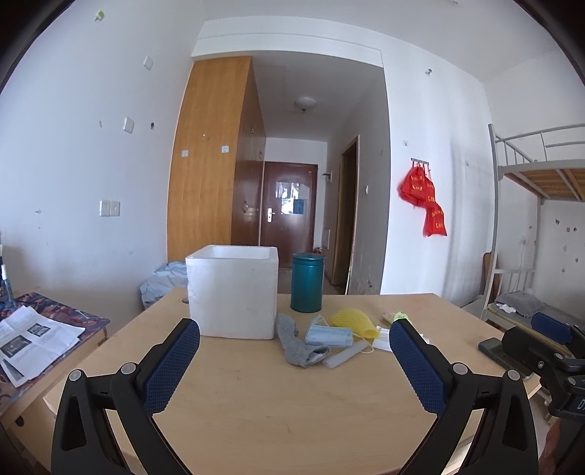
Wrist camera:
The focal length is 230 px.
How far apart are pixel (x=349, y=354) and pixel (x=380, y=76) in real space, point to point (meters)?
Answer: 2.40 m.
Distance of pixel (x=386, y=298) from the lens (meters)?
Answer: 0.69 m.
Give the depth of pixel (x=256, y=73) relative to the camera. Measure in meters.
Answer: 1.83 m.
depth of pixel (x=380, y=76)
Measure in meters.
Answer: 1.58 m.
